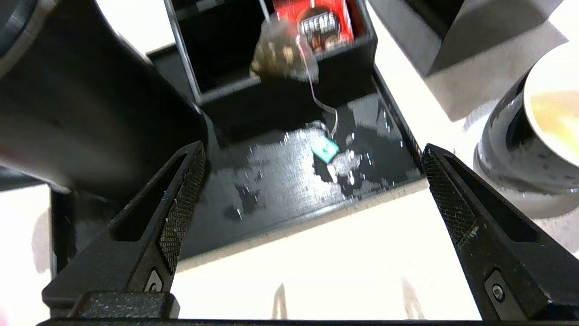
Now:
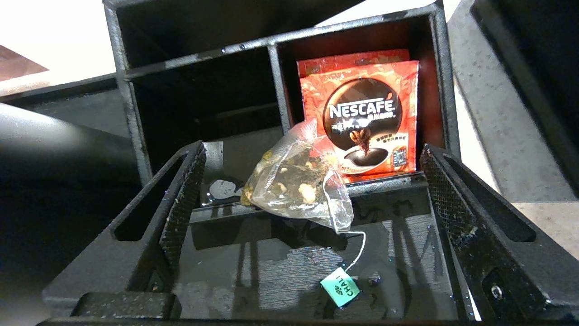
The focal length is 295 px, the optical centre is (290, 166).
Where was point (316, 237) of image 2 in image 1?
[303, 121]
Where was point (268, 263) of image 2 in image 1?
[273, 144]
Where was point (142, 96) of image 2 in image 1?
[182, 29]
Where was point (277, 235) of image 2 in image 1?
[276, 126]
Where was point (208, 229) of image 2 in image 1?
[228, 133]
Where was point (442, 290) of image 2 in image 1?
[396, 138]
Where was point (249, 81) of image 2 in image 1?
[245, 21]
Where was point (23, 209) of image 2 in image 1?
[131, 63]
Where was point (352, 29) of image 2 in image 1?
out of view
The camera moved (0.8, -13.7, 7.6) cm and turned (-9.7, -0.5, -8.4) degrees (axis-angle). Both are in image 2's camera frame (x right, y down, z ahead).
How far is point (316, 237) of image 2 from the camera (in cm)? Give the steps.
Match in image 1: (303, 121)
Lens distortion: small
With the camera's turn undone = (303, 121) rotated by (9.7, 0.5, 8.4) degrees = (317, 71)
Disparity in y = 71 − 237 = -166 px
Pixels from centre = 71 − 166 = -95 px
Depth = (focal length × move down − pixels from centre × move ahead) / disparity = (295 × (-13.7) − (-95) × 7.6) / (-166) = (-4041.5 − (-722)) / (-166) = -3319.5 / (-166) = 20.0 cm
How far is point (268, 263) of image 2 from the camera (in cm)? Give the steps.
Match in image 1: (273, 144)
Lens distortion: small
With the camera's turn undone = (273, 144) rotated by (9.7, 0.5, 8.4) degrees = (282, 91)
Disparity in y = 91 − 263 = -172 px
Pixels from centre = 91 − 166 = -75 px
Depth = (focal length × move down − pixels from centre × move ahead) / disparity = (295 × (-13.7) − (-75) × 7.6) / (-172) = (-4041.5 − (-570)) / (-172) = -3471.5 / (-172) = 20.2 cm
